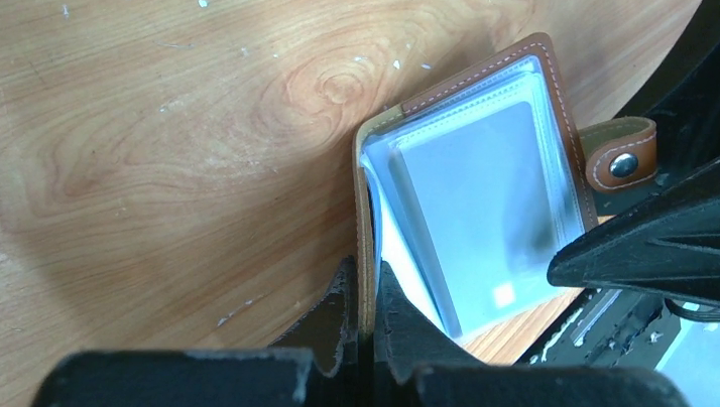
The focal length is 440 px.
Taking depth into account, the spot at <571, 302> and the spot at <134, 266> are 23.2 cm apart.
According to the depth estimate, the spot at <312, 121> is 14.3 cm from the camera.
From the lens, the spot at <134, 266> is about 11.9 cm away.
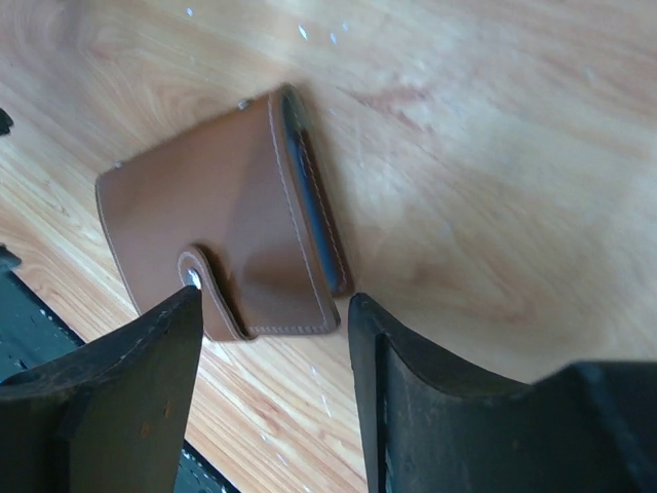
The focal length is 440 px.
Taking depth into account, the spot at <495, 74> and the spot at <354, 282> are 7.5 cm apart.
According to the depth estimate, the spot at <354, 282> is 15.1 cm from the camera.
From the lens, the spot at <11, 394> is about 5.4 cm away.
